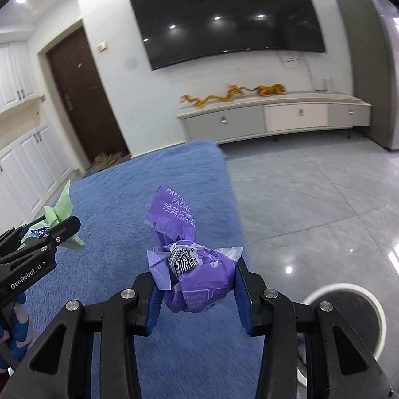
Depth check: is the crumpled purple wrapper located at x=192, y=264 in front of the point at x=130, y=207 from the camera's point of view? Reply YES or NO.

YES

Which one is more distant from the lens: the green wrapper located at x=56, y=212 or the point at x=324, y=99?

The point at x=324, y=99

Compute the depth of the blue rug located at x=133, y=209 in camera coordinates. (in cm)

Around 35.4 centimetres

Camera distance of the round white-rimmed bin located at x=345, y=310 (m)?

Around 0.311 metres

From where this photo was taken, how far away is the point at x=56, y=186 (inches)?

Around 74.1 inches

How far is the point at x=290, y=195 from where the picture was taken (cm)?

Around 95.1 centimetres

